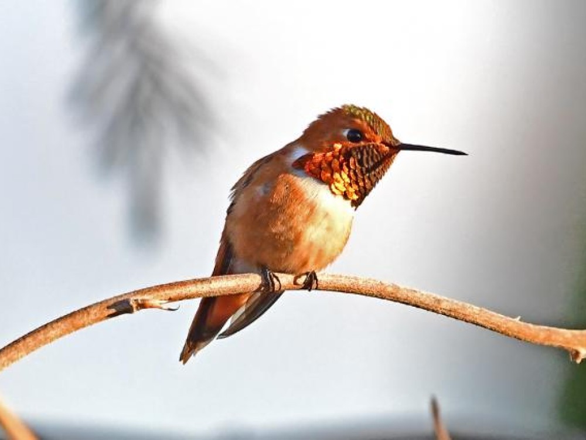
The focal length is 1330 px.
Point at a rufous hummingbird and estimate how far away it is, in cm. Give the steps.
Position in the image: (297, 213)
Edges: (180, 358), (377, 117)
Span in pixels = √((377 − 180)² + (358 − 117)²) = 311 px
True span ≈ 6.8 cm
Depth = focal length × true span ÷ span in pixels = 1330 × 6.8 ÷ 311 = 29.1 cm
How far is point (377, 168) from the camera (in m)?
0.260
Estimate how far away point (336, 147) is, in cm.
27.5
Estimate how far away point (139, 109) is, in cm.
24.5
